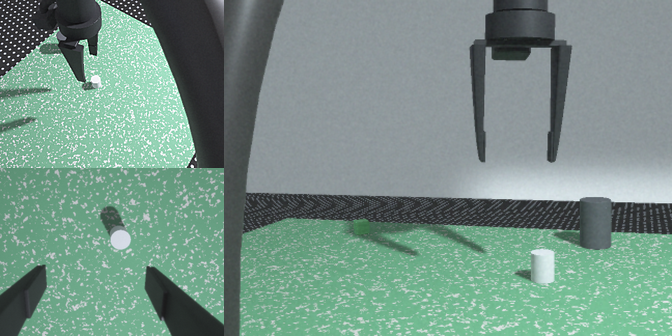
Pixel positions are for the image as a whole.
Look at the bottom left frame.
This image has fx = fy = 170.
Prompt: Need to know: does aligning with the cap require a leftward move of the jaws?
(1) Yes (2) No
Response: (2) No

Prompt: Along the approach direction, how far is the cap past the fingertips?
(1) 16.4 centimetres (2) 3.6 centimetres (3) 6.0 centimetres (4) 9.9 centimetres
Response: (4) 9.9 centimetres

